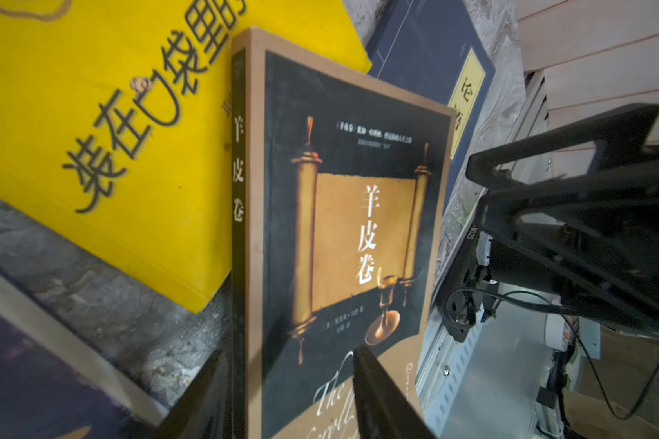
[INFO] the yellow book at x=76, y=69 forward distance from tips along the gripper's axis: 2cm
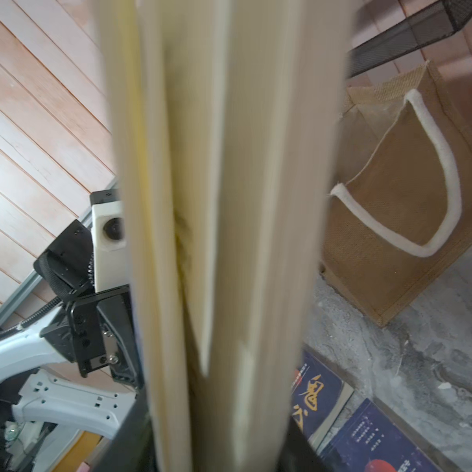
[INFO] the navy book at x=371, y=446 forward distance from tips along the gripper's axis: 11cm
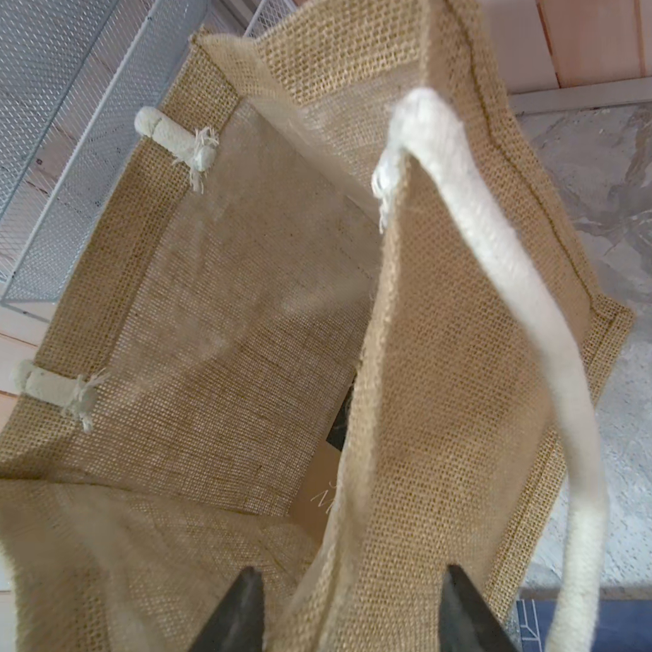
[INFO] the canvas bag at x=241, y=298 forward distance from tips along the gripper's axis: 18cm
